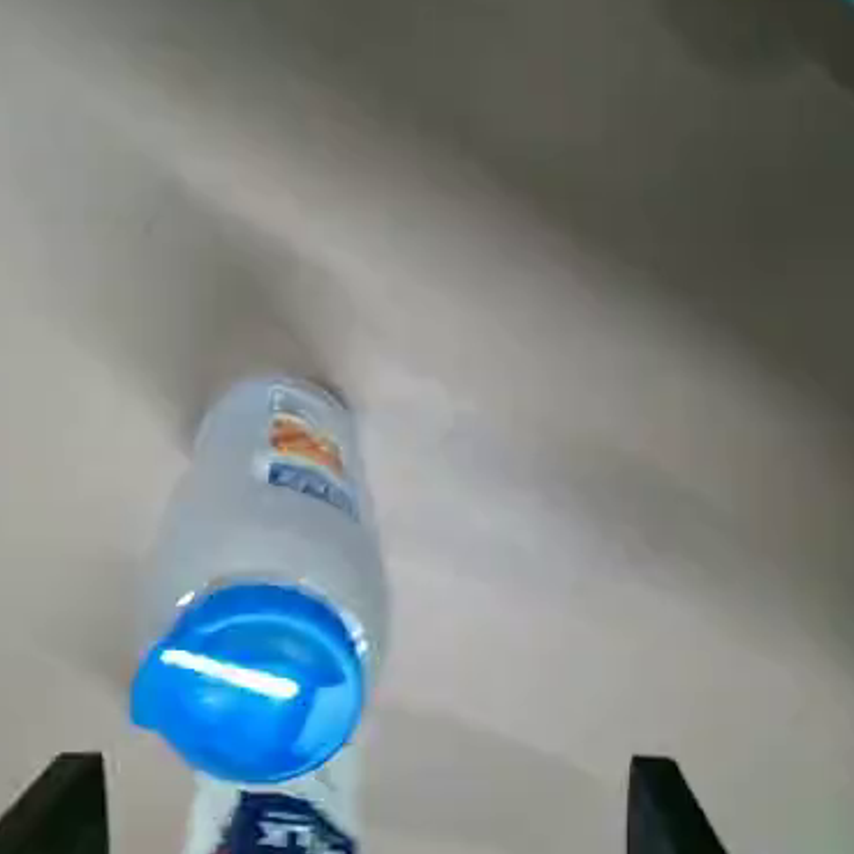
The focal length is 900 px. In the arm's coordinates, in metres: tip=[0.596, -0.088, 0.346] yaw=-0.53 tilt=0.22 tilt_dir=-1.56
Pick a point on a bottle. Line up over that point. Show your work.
Bottle: pixel (260, 667)
Going straight down, the gripper lands at: (341, 372)
Error right in the picture ≈ -0.029 m
Error up in the picture ≈ -0.038 m
Picture right, in the arm's axes = (cos(yaw), sin(yaw)) = (cos(-0.53), sin(-0.53)) = (0.863, -0.506)
Picture up, in the arm's axes = (-sin(yaw), cos(yaw)) = (0.506, 0.863)
Move = error right × picture right + error up × picture up = -0.029 × (0.863, -0.506) + (-0.038) × (0.506, 0.863) = (-0.044, -0.018) m
New position = tip + move = (0.596, -0.088) + (-0.044, -0.018) = (0.552, -0.106) m
Distance to move = √((-0.044)² + (-0.018)²) = 0.048 m
Lined up before moving (within 0.02 m)? 0.048 ≥ 0.02, so no
